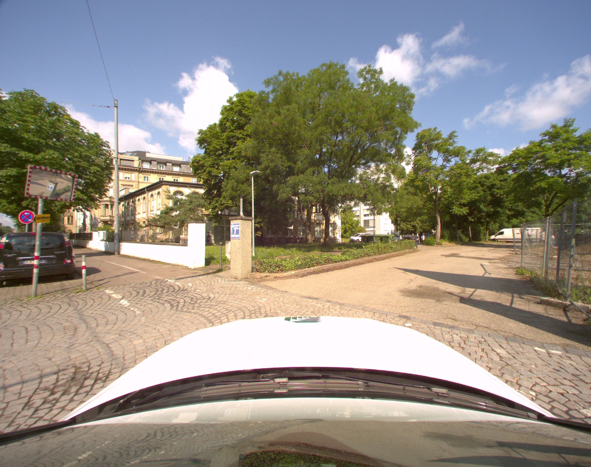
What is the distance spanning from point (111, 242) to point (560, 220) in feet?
271

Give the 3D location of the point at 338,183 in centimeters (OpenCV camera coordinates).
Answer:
(242, -298, 1385)

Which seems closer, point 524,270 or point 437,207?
point 524,270

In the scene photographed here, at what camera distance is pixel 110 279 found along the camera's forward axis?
7011mm

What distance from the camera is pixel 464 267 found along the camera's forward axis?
10.2 metres

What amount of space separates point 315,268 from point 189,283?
445 centimetres

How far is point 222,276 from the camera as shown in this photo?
23.7ft

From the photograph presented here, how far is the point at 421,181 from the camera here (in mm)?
25473

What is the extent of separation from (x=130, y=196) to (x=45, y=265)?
36.0m

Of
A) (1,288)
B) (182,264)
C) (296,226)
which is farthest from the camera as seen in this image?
(296,226)

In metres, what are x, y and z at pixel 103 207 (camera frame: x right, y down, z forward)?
(-40.89, -5.08, 46.16)

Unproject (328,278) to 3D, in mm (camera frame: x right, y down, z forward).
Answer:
(918, 1459, 7015)

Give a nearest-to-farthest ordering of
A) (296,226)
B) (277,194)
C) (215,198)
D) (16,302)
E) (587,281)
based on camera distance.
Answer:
(587,281) → (16,302) → (277,194) → (215,198) → (296,226)

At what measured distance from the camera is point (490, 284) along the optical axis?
6424mm

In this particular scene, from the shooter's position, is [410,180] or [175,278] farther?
[410,180]

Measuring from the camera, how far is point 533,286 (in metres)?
5.85

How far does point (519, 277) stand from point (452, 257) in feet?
26.7

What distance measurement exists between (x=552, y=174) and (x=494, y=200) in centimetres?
1952

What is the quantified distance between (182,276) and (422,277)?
8115mm

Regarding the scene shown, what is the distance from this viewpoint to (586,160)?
18013mm

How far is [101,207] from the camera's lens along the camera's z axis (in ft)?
162

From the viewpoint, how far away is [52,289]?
5750mm

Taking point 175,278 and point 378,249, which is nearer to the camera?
point 175,278
